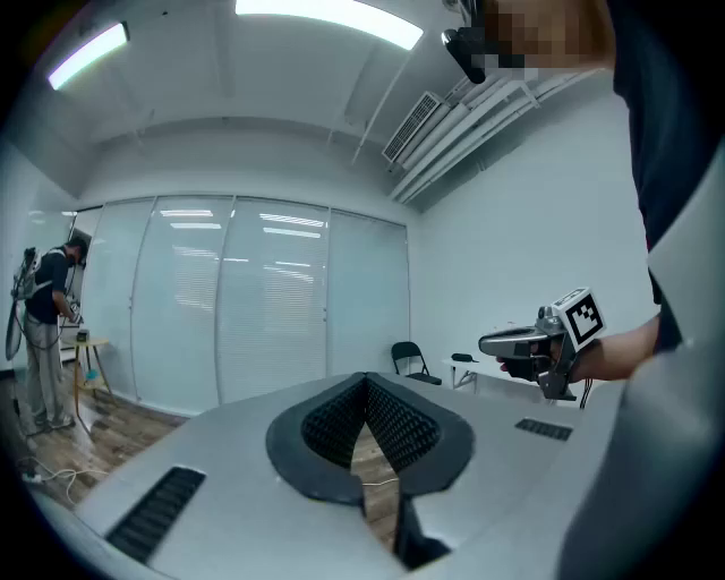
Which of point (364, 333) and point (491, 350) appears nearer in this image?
point (491, 350)

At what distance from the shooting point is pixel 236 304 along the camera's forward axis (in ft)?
4.810

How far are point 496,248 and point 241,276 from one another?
2571 mm

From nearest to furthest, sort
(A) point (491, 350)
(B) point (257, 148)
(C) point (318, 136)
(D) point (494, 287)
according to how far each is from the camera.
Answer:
(A) point (491, 350) < (D) point (494, 287) < (B) point (257, 148) < (C) point (318, 136)

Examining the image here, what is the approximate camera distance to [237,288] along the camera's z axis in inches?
58.68

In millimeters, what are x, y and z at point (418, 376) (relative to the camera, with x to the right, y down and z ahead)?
(640, 1030, 1824)

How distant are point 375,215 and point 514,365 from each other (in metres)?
2.303

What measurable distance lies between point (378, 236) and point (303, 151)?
162.9 cm

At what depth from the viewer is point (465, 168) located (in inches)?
68.64

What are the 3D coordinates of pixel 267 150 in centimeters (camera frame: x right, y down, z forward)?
(-127.9, -185.8, 172.5)

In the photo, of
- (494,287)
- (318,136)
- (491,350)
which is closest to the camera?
(491,350)

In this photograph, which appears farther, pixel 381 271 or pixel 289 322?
pixel 381 271

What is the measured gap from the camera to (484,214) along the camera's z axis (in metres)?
1.544

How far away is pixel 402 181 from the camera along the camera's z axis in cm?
206.6

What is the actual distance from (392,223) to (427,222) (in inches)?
21.57

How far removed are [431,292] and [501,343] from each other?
2.110 metres

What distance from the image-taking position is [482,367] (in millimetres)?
1000

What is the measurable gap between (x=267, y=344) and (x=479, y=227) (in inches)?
100.37

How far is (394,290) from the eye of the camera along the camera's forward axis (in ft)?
7.194

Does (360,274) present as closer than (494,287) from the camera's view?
No

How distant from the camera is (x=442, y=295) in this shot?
2.029 metres

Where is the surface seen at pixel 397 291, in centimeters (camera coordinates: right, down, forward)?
(43.4, 3.5, 220.4)

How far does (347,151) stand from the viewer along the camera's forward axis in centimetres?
220.2
